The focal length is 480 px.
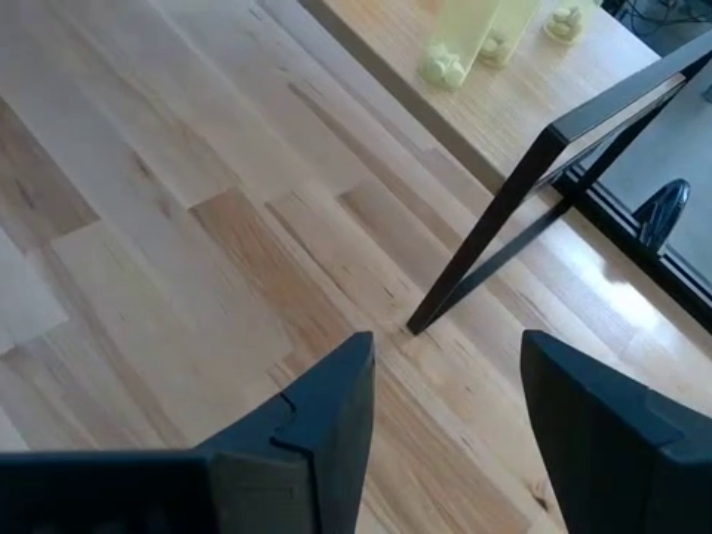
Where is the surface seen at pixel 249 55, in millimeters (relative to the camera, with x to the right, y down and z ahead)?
(-88, -179, 416)

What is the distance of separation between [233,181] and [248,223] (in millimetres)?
36

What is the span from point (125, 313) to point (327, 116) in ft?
0.715

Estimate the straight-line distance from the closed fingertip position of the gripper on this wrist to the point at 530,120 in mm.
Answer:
157

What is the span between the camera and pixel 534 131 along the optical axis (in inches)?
8.59

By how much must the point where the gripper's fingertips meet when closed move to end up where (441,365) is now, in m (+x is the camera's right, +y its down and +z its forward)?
(0.033, 0.045, 0.200)

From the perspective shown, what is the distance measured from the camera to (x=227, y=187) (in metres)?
0.342

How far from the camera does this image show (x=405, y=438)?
10.93 inches

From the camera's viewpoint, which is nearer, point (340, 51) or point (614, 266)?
point (614, 266)

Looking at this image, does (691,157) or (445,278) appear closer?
(445,278)

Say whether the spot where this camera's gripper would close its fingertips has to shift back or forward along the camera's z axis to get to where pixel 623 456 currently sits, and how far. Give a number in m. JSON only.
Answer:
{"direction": "back", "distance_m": 0.046}

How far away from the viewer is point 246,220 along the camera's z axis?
1.087ft

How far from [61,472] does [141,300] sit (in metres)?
0.270

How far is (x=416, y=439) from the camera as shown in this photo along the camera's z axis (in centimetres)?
27.9

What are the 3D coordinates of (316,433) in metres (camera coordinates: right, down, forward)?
(-0.005, 0.022, 0.063)

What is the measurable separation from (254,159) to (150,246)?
99 millimetres

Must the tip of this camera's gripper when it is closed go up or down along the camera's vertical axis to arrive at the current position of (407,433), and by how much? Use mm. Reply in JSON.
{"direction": "down", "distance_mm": 79}

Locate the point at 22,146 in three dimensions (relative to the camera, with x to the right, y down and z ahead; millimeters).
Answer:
(-207, -76, 323)

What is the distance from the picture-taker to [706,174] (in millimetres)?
1875

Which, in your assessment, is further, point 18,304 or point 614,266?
point 614,266

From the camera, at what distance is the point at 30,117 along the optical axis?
335 millimetres

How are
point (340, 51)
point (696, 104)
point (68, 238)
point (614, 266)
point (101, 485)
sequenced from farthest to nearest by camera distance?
1. point (696, 104)
2. point (340, 51)
3. point (614, 266)
4. point (68, 238)
5. point (101, 485)

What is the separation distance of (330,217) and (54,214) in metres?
0.166

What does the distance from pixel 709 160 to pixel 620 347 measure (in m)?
2.148

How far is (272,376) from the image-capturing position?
28.1cm

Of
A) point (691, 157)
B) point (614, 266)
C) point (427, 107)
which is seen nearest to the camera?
point (427, 107)

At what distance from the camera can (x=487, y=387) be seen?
30.6cm
